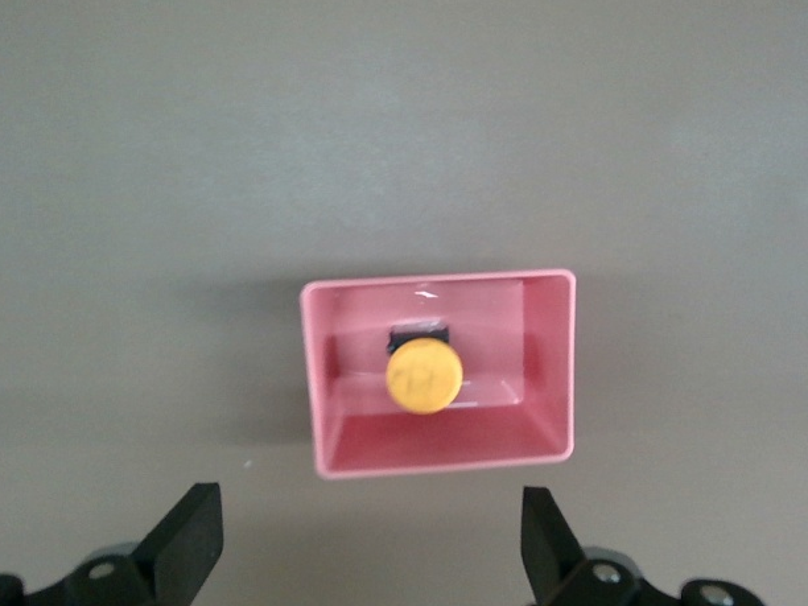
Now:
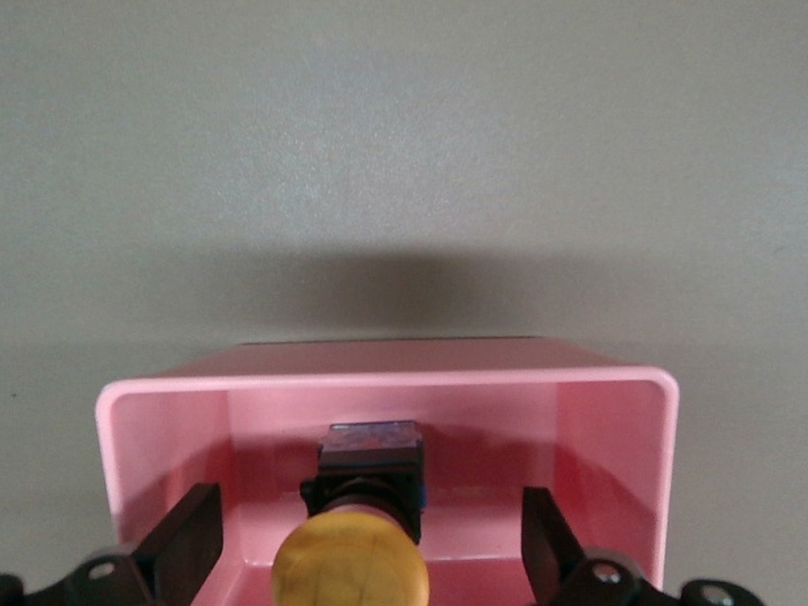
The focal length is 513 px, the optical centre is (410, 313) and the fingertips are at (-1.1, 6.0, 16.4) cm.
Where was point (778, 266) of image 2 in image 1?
[648, 226]
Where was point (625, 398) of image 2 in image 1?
[554, 291]
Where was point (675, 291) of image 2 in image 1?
[588, 242]
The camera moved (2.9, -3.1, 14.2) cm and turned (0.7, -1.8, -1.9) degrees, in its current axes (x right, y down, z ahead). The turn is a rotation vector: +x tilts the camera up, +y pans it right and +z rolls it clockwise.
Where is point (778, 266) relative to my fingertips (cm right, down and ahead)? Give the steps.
In image 1: (648, 226)
Lens distortion: small
Without the rotation = (648, 226) rotated by (-0.7, 1.8, 1.9) degrees = (670, 239)
Parallax in x = 670 - 778 = -108 px
Pixels from centre = 670 - 410 = 260 px
Depth = (focal length * move right - pixels from centre * move ahead) / parallax = (513 * 2.9 - 260 * 14.2) / (-108) = (1487.7 - 3692) / (-108) = -2204.3 / (-108) = 20.4 cm
Right of the camera ~ 14.8 cm
Down from the camera ~ -1.9 cm
Offset = (right, down, depth) - fingertips = (14.8, -1.9, 20.4) - (-1.1, 6.0, 16.4) = (15.9, -7.9, 4.0) cm
Would closing now pinch that exact spot? no
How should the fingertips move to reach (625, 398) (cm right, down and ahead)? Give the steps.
In image 1: (554, 291)
Lens distortion: small
Without the rotation = (554, 291) rotated by (-0.7, 1.8, 1.9) degrees = (572, 302)
Parallax in y = 302 - 398 = -96 px
Pixels from centre = 302 - 313 = -11 px
Depth = (focal length * move down - pixels from centre * move ahead) / parallax = (513 * (-3.1) - (-11) * 14.2) / (-96) = (-1590.3 - (-156.2)) / (-96) = -1434.1 / (-96) = 14.9 cm
Right of the camera = (x - centre x) * depth / focal length = (625 - 410) * 14.9 / 513 = 6.2 cm
Down from the camera = (y - centre y) * depth / focal length = (398 - 313) * 14.9 / 513 = 2.5 cm
Offset = (right, down, depth) - fingertips = (6.2, 2.5, 14.9) - (-1.1, 6.0, 16.4) = (7.3, -3.5, -1.5) cm
Would closing now pinch that exact spot? no
